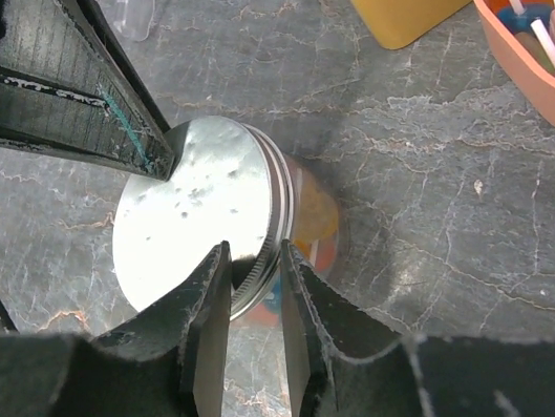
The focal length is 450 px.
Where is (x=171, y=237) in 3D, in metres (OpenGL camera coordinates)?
(-0.040, -0.011, -0.170)

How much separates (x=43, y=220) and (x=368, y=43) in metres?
0.27

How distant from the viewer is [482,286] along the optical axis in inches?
6.77

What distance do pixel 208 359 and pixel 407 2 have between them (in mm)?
174

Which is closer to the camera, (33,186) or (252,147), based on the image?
(252,147)

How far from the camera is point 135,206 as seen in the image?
0.604ft

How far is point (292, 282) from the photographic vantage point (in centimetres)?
10.9

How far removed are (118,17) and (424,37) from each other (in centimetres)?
26.8

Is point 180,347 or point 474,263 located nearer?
point 180,347

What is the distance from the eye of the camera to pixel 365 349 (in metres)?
0.07

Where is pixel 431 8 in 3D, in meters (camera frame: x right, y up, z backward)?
(0.068, 0.088, -0.201)

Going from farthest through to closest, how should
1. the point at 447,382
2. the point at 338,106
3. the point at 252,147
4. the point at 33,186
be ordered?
the point at 33,186 > the point at 338,106 > the point at 252,147 > the point at 447,382

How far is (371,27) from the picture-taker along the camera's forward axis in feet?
0.69

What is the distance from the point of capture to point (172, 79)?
0.31 metres

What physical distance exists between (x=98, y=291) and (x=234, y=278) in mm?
171

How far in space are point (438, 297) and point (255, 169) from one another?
87 millimetres

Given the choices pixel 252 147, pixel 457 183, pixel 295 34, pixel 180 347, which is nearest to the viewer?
pixel 180 347

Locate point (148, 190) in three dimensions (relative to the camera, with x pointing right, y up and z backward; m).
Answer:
(-0.053, 0.007, -0.183)

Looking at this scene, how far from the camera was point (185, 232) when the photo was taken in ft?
0.55

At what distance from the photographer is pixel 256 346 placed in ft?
0.71

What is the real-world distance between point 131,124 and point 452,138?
13.1cm

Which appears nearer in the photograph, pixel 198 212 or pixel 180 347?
pixel 180 347

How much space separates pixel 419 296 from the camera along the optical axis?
18.2cm
